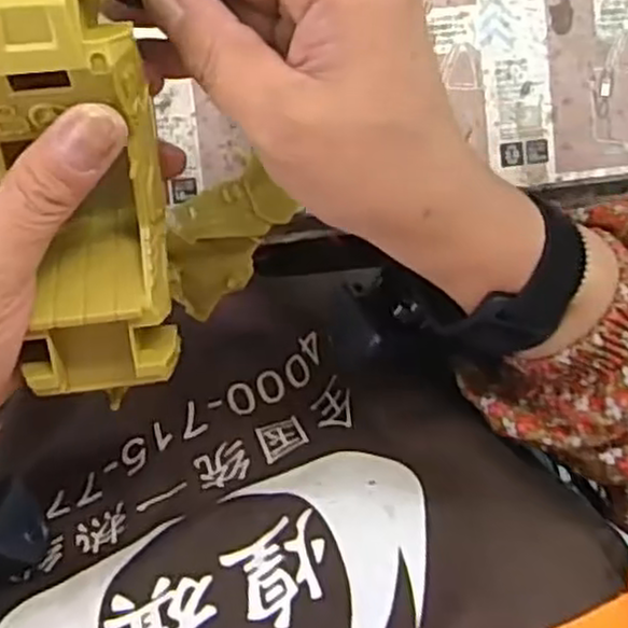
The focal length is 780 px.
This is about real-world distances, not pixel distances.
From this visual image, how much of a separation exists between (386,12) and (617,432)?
0.596ft

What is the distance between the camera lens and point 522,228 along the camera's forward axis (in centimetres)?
26.8

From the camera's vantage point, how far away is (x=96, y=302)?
26.5 cm

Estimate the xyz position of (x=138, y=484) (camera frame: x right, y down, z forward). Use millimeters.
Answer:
(-80, 76, 368)

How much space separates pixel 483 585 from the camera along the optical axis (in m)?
0.274

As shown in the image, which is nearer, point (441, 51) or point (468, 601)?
point (468, 601)

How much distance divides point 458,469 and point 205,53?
0.609 ft

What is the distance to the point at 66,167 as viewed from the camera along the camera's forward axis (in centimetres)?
23.3

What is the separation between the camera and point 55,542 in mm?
355

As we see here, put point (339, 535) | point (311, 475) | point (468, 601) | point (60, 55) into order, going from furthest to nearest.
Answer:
point (311, 475)
point (339, 535)
point (468, 601)
point (60, 55)

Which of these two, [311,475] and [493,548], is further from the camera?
[311,475]

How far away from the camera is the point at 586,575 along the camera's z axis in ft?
0.897

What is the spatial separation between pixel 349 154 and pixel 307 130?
0.048 feet

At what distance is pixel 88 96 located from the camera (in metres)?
0.228

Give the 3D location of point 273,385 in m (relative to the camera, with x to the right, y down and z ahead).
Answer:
(-0.021, 0.034, 0.396)

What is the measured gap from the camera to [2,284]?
9.42 inches

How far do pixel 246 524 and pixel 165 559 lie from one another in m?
0.032

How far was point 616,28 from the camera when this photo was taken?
411mm

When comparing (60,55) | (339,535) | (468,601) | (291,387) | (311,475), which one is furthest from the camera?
(291,387)

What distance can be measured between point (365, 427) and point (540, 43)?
223 millimetres

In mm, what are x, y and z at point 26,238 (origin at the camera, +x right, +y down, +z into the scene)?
(-88, -23, 239)

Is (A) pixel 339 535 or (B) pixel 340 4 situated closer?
(B) pixel 340 4

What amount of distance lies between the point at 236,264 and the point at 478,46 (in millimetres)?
175
